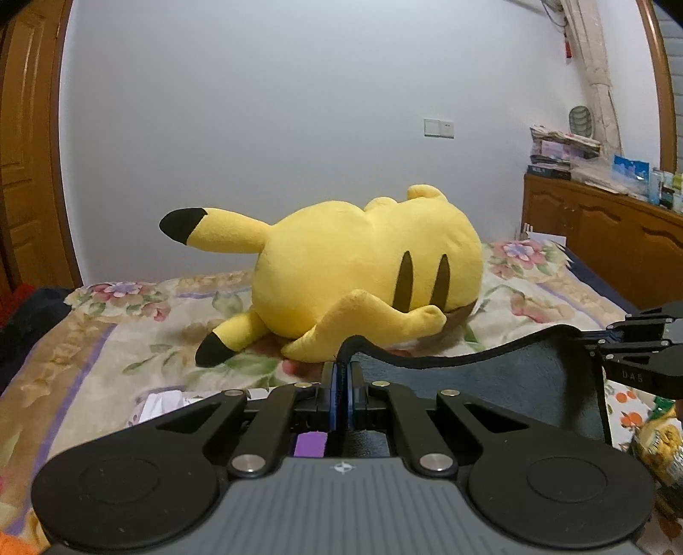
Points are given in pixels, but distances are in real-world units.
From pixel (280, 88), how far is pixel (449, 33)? About 1.0 m.
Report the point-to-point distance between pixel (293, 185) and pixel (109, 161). approx 1.0 m
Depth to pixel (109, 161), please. I'd say 1.1 m.
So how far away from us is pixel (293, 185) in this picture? I'd estimate 1.4 m.
